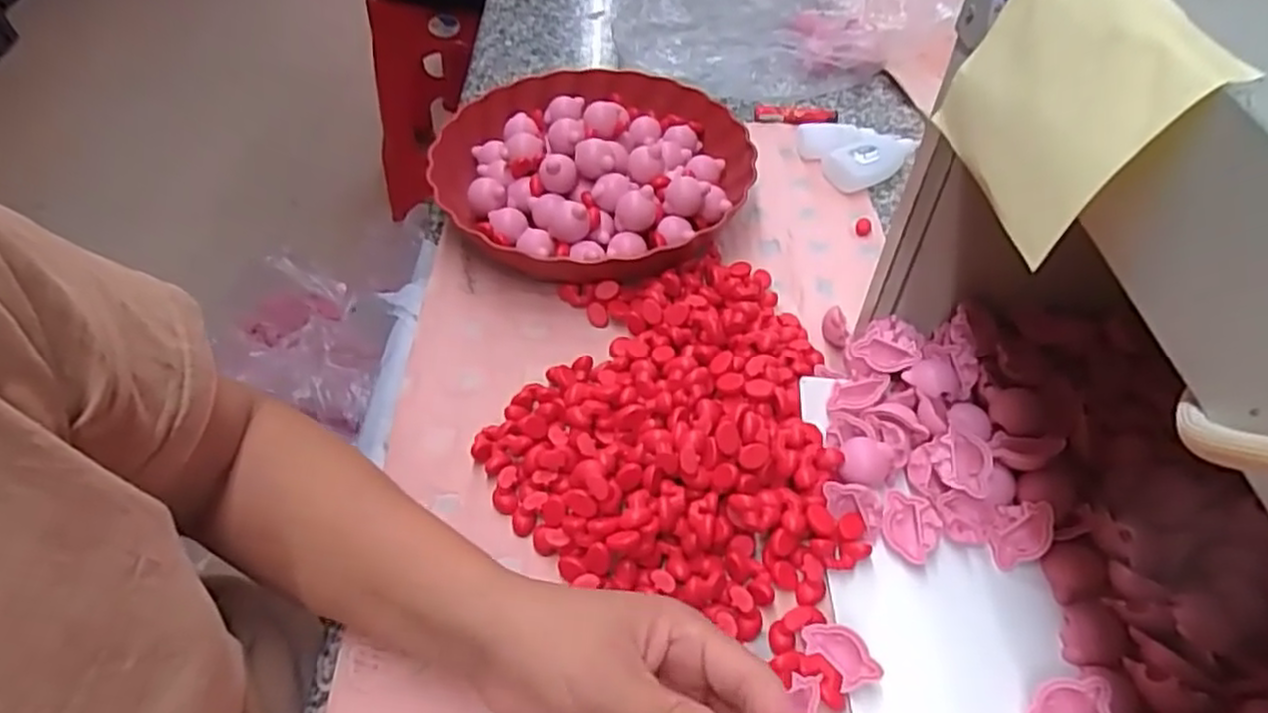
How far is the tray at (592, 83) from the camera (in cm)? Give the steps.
Endpoints: (428, 175), (757, 175)
Real size ≈ 26.6 cm
Apparent size = 757 − 428 = 329 px
Focal length ≈ 710 px
Distance = focal length × real size / apparent size = 710 × 26.6 / 329 = 57.4 cm
